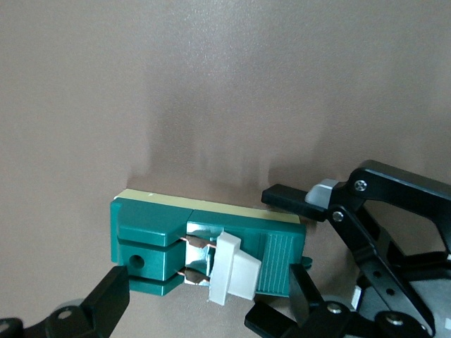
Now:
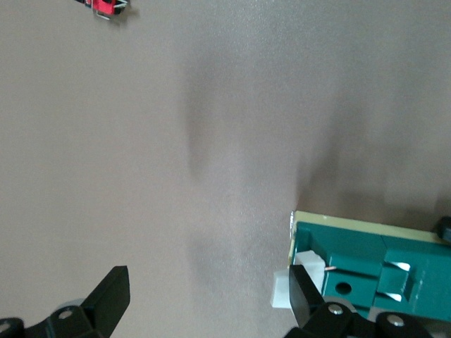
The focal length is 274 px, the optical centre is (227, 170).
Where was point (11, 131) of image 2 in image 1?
out of view
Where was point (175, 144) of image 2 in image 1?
[1, 118]
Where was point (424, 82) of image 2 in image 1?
[227, 54]
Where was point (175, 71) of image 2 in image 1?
out of view
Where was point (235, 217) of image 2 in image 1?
[71, 198]
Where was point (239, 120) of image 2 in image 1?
[62, 92]
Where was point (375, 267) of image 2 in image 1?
[162, 238]
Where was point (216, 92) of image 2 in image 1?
[36, 61]
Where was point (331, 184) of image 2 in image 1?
[157, 160]
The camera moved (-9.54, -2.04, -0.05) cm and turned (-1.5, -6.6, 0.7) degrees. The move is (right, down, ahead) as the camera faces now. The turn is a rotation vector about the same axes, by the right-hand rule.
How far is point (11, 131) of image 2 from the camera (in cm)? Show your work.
In image 1: out of view, so can't triangulate
Depth by eye ≈ 23.8 cm
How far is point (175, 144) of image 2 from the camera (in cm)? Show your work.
In image 1: (1, 118)
Lens distortion: small
With the camera's turn undone = (1, 118) rotated by (1.5, 6.6, -0.7) degrees = (48, 117)
Shift in x = 48 − 175 = -127 px
Pixels from centre = 48 − 227 = -179 px
Depth = (focal length × move right − pixels from centre × move ahead) ÷ shift = (274 × (-9.54) − (-179) × (-0.05)) ÷ (-127) = (-2613.96 − 8.95) ÷ (-127) = -2622.91 ÷ (-127) = 20.7 cm
